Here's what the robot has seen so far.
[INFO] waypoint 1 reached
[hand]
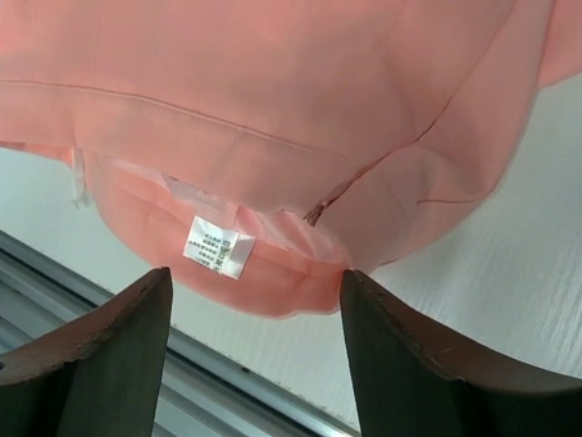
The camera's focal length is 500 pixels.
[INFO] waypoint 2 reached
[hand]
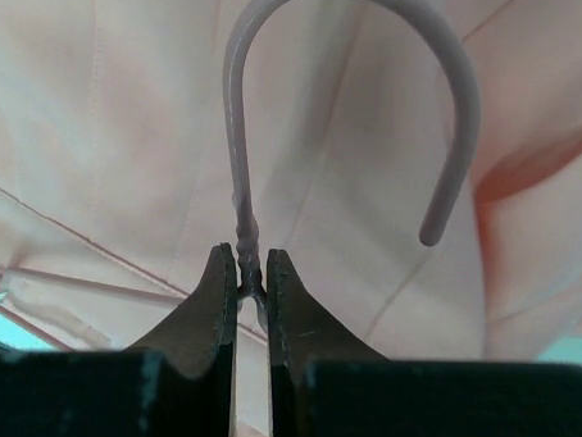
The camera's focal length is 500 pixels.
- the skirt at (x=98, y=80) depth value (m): 0.214
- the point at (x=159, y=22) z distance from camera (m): 0.191
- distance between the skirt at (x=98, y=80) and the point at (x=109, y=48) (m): 0.016
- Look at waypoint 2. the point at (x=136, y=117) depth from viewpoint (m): 0.218
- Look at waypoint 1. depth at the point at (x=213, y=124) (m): 0.299
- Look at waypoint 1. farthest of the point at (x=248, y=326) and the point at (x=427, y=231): point at (x=248, y=326)
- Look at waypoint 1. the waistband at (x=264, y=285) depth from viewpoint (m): 0.310
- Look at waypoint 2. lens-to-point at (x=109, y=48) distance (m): 0.205
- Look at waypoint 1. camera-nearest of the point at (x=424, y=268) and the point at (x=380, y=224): point at (x=380, y=224)
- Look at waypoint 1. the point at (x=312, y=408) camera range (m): 0.318
